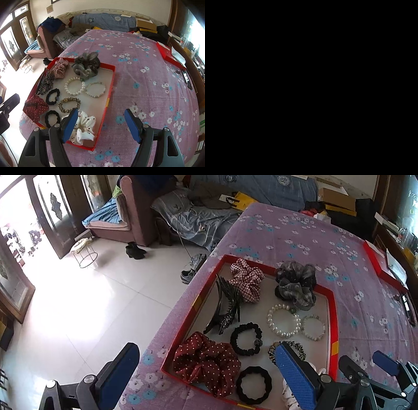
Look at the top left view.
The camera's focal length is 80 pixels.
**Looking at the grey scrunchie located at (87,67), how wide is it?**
92 mm

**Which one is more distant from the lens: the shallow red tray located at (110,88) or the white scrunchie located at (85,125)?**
The shallow red tray

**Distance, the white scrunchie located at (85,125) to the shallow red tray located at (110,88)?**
120 mm

